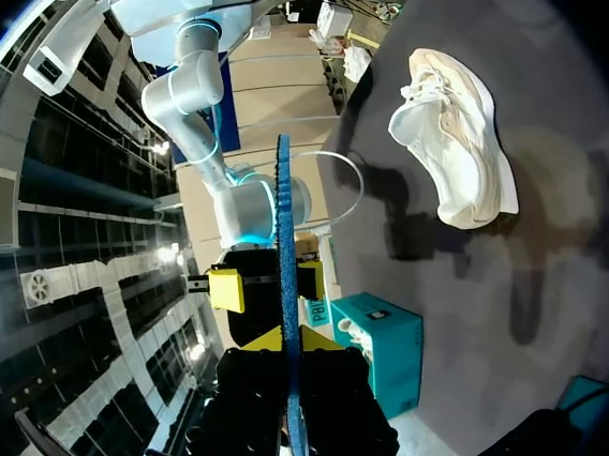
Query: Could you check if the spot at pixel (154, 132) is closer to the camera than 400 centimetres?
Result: no
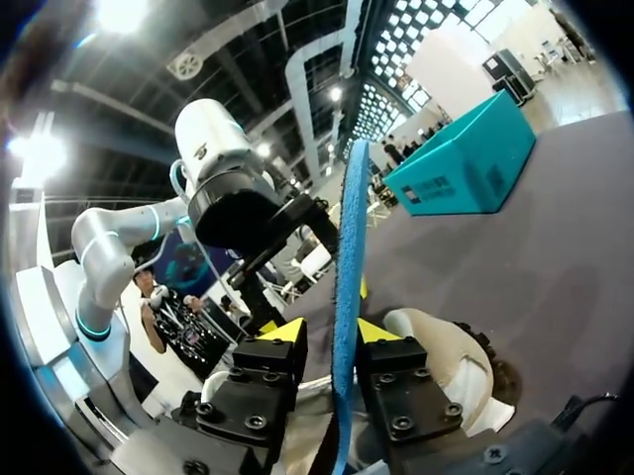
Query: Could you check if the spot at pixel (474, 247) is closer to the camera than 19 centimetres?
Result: no
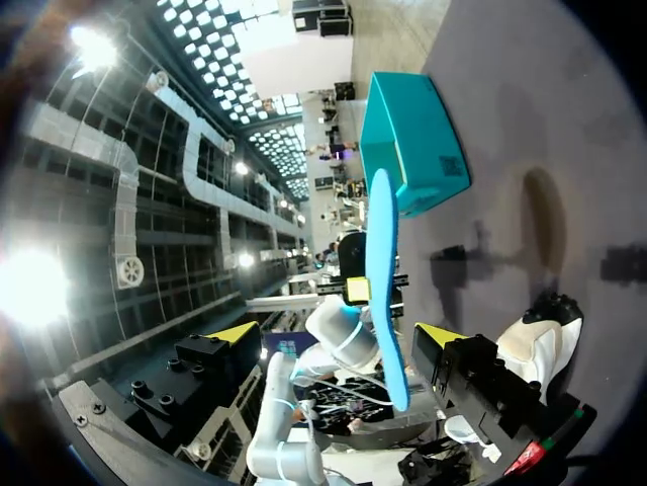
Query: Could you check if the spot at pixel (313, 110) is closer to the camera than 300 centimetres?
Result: no
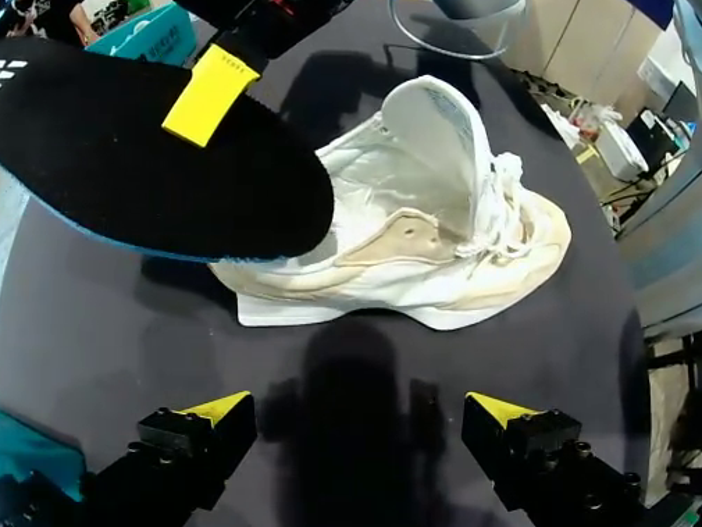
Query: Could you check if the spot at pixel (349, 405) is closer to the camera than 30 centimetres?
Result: yes
